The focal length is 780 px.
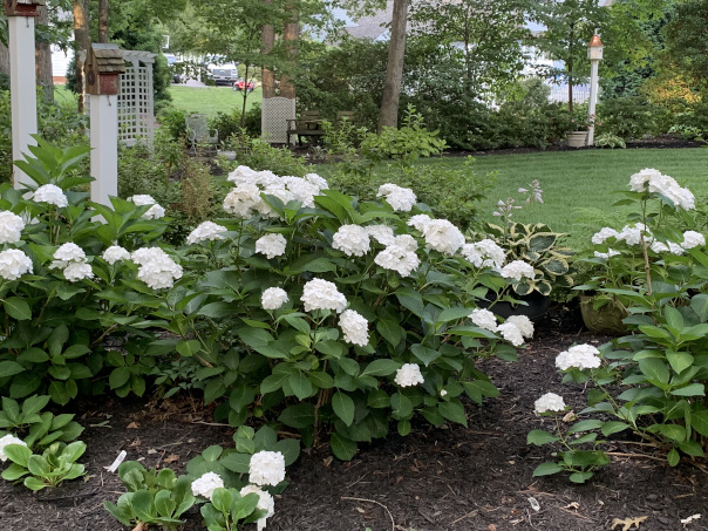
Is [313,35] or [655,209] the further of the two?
[313,35]

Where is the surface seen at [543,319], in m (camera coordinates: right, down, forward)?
(0.94, 0.26, 3.90)

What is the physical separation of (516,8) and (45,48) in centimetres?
816

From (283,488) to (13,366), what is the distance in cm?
97

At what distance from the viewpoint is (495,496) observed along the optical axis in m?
2.39

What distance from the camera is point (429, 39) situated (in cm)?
1439

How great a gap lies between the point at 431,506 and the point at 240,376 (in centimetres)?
70

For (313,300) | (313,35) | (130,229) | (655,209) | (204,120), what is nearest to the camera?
(313,300)

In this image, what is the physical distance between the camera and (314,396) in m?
2.54

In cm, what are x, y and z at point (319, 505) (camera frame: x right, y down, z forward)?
(-10, 70, 232)

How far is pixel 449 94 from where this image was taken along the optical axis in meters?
14.1

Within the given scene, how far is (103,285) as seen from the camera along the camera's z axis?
2.59m

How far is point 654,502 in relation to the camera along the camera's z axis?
2.35 m

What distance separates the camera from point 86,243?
2.72 metres

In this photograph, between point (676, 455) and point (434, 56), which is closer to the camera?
point (676, 455)

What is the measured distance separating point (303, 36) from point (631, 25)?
6457 millimetres

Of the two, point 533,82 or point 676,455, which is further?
point 533,82

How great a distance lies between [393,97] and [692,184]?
5510mm

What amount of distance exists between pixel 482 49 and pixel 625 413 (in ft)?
42.3

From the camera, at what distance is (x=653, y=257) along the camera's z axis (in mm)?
2978

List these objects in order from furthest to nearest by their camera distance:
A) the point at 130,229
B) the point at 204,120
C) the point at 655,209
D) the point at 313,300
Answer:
the point at 204,120
the point at 655,209
the point at 130,229
the point at 313,300

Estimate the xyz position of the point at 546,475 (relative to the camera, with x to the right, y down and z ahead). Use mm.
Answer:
(606, 657, 2509)

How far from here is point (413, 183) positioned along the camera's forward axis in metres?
4.64
